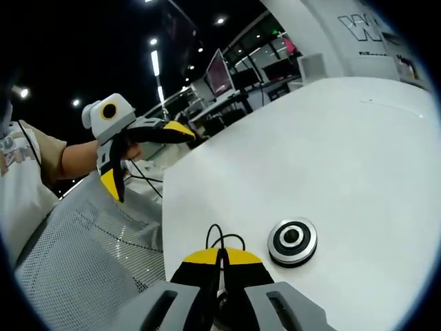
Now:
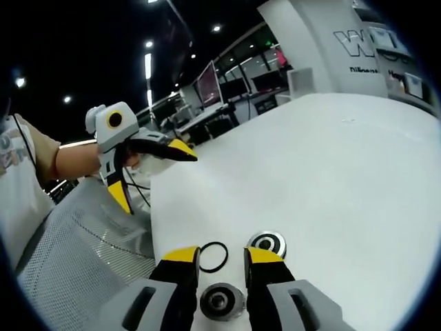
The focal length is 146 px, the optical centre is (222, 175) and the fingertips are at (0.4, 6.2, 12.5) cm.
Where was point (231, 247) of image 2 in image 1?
[249, 240]
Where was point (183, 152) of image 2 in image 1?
[179, 132]
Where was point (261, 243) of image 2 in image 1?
[287, 234]
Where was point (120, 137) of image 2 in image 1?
[117, 128]
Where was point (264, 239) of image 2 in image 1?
[291, 228]
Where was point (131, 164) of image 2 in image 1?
[132, 155]
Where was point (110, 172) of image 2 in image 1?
[104, 162]
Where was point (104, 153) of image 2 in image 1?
[102, 145]
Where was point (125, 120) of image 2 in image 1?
[120, 110]
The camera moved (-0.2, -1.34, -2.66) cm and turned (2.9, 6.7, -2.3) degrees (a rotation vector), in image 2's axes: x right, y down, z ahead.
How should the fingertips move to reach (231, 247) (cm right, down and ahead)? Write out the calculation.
Match in image 1: (249, 240)
Lens distortion: small
Without the rotation = (249, 240) rotated by (-2.9, -6.7, 2.3) degrees = (229, 249)
Shift in x = 229 - 231 = -2 px, too small to triangulate
Estimated depth: about 16.7 cm
Right of the camera: about 1.2 cm
Down from the camera: about 9.2 cm
Offset = (right, down, depth) - fingertips = (1.2, 9.2, 16.7) - (0.4, 6.2, 12.5) = (0.8, 3.0, 4.2) cm
If I closed now, would that point be between the fingertips? no
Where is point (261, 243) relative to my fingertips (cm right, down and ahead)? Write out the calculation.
Match in image 1: (287, 234)
Lens distortion: too large to triangulate
Estimated depth: about 13.5 cm
Right of the camera: about 4.0 cm
Down from the camera: about 7.1 cm
Offset = (right, down, depth) - fingertips = (4.0, 7.1, 13.5) - (0.4, 6.2, 12.5) = (3.6, 0.9, 1.0) cm
If I closed now, would that point be between the fingertips? maybe
